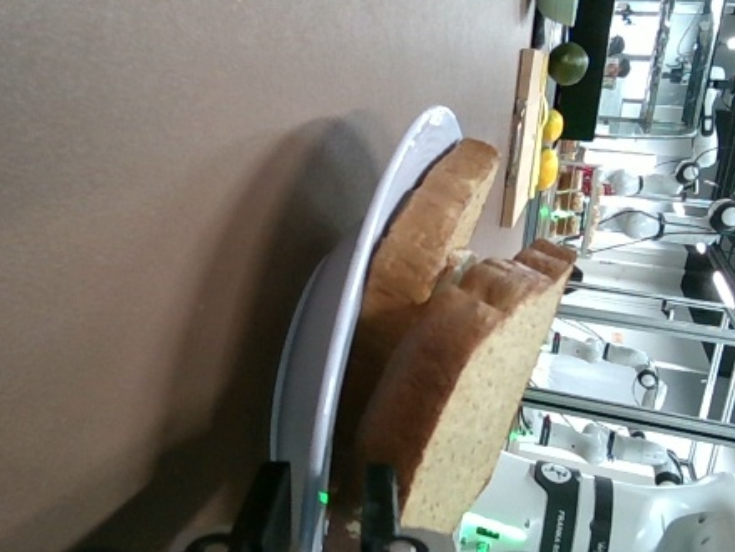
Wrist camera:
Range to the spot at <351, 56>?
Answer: 235 millimeters.
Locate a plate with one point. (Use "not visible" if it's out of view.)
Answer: <329, 353>
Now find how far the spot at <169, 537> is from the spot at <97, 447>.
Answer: 44 millimeters.
